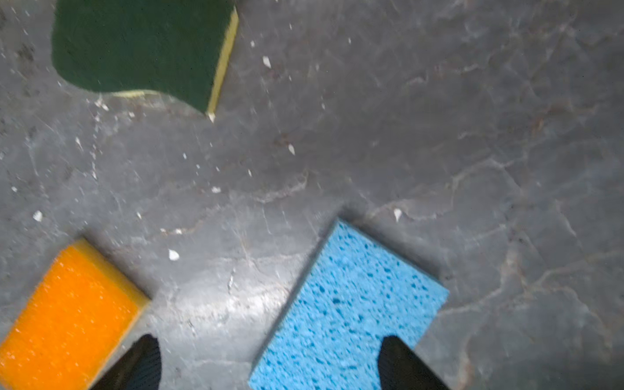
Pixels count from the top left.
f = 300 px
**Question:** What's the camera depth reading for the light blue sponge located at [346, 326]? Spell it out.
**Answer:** Twenty centimetres.

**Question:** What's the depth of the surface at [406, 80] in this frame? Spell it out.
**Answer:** Nineteen centimetres.

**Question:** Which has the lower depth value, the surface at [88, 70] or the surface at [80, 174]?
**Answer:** The surface at [88, 70].

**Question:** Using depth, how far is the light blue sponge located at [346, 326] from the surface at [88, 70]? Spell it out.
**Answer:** Twenty-three centimetres.

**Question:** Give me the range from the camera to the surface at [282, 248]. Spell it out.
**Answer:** Twenty-one centimetres.

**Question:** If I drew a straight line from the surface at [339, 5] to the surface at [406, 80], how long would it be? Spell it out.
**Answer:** Six centimetres.

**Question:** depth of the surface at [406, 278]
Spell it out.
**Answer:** Nineteen centimetres.

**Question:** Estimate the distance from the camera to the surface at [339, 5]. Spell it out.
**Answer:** Nineteen centimetres.

